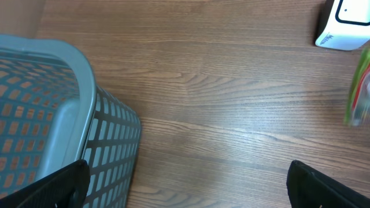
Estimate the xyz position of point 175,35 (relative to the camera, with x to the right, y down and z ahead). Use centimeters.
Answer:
(-2.9, -18.8, 50.4)

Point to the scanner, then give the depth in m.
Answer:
(344, 26), 0.376 m

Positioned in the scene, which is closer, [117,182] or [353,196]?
[353,196]

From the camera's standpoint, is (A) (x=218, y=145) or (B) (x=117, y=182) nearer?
(B) (x=117, y=182)

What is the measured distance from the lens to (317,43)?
42.9cm

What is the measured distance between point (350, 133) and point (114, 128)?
477mm

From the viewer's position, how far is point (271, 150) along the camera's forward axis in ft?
1.362

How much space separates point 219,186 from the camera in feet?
1.371

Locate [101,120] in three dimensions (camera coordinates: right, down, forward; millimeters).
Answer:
(-112, 22, 248)

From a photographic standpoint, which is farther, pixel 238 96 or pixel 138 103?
pixel 138 103

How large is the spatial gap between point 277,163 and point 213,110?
182mm

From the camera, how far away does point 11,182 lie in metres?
0.387

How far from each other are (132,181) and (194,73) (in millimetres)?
306

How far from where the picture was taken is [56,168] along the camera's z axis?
18.36 inches

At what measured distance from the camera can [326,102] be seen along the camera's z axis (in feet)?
1.362

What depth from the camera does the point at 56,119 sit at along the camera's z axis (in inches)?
19.18

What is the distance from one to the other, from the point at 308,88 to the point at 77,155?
1.528 ft

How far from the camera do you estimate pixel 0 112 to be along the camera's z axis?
35.4 cm
